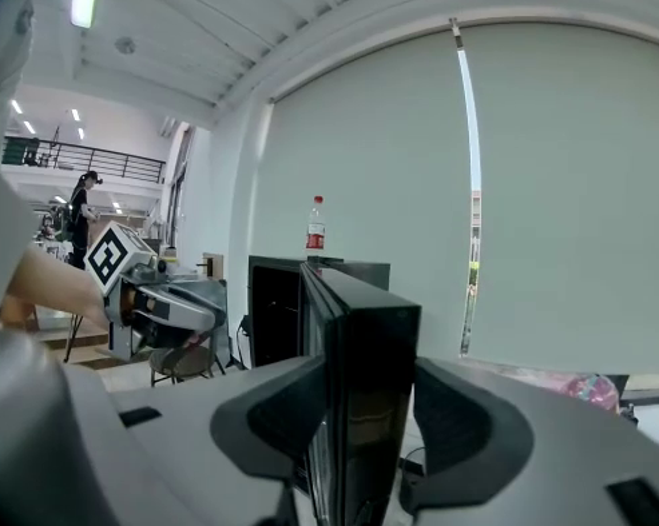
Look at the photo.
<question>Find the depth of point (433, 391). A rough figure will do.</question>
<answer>About 7 cm</answer>
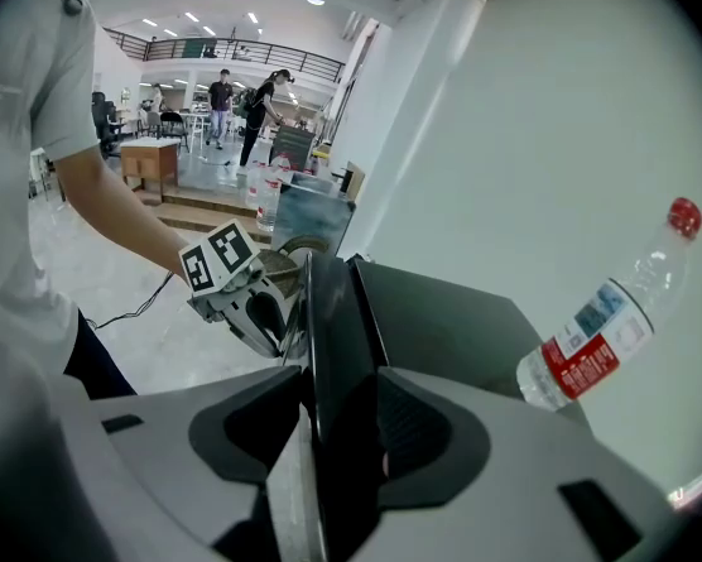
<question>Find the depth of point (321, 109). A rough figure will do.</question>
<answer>About 441 cm</answer>
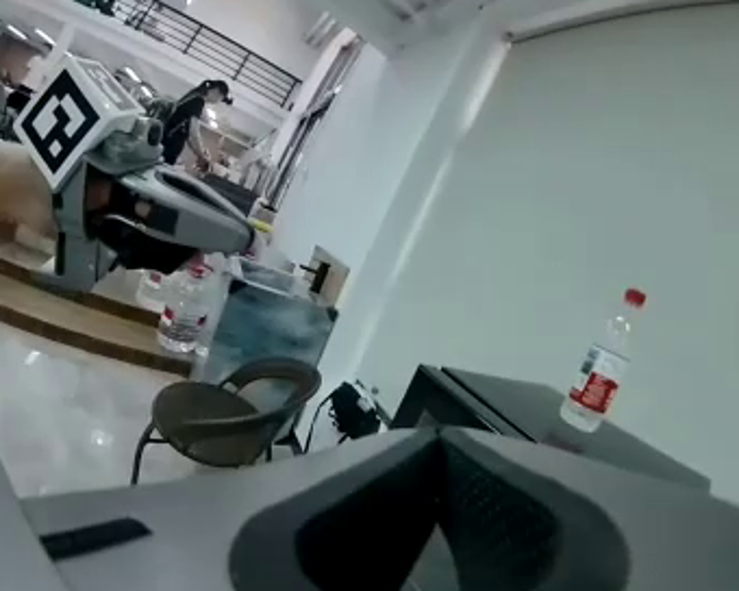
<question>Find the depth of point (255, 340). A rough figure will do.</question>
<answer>About 148 cm</answer>
